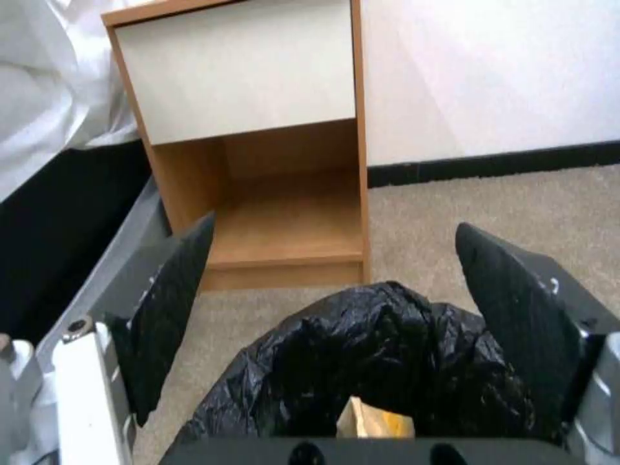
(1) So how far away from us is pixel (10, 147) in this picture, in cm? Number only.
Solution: 34.9
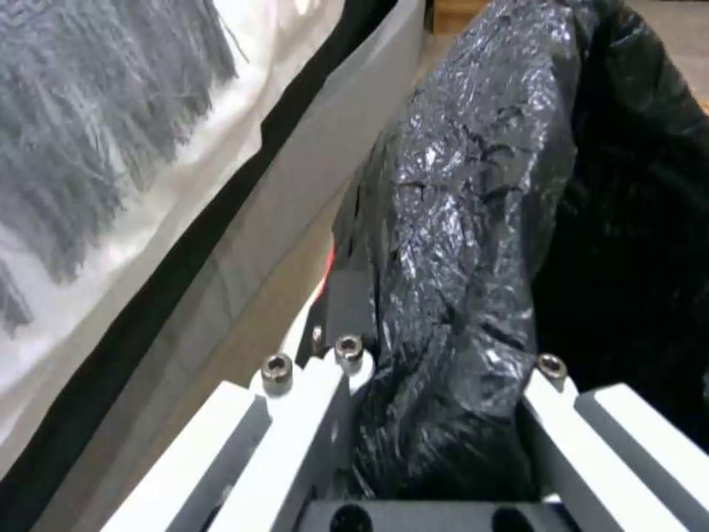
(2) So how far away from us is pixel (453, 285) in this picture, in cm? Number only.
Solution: 9.3
